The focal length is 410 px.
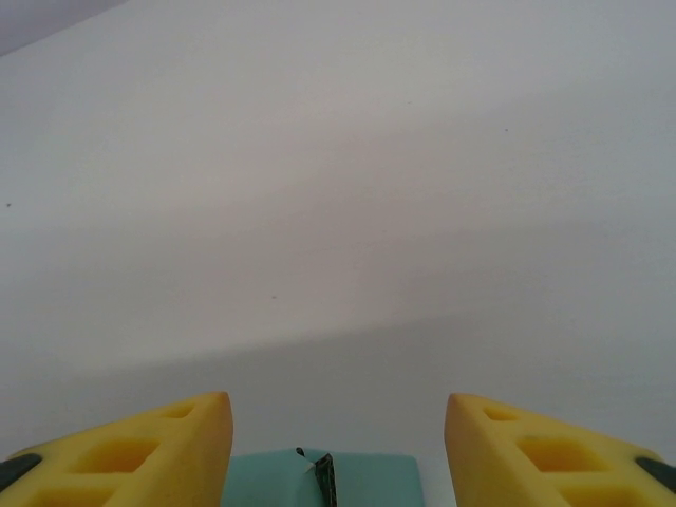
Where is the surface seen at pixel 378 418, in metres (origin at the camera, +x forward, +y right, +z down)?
(0.194, 0.018, 0.078)

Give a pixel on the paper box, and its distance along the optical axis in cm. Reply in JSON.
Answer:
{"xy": [275, 480], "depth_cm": 18.8}

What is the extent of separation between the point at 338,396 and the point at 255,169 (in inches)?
6.68

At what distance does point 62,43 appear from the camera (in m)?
0.517

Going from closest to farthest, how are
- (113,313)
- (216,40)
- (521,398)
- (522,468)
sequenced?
1. (522,468)
2. (521,398)
3. (113,313)
4. (216,40)

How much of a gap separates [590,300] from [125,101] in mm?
424

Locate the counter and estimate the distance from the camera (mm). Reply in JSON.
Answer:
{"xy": [317, 211], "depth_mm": 259}

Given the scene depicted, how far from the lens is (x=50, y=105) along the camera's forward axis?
45.6 centimetres

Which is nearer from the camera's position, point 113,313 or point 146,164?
point 113,313

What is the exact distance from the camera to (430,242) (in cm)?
22.3

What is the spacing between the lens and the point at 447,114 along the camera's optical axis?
0.834 ft

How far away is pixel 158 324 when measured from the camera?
26.7 cm

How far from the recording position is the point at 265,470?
0.194 m

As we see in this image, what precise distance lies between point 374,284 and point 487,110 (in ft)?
0.410

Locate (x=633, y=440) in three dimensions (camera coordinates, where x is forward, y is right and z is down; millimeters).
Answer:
(157, 113, 72)

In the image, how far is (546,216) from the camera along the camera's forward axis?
0.206 metres

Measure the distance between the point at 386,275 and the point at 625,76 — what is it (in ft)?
0.553

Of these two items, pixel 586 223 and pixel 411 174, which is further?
pixel 411 174

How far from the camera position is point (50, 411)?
0.884ft
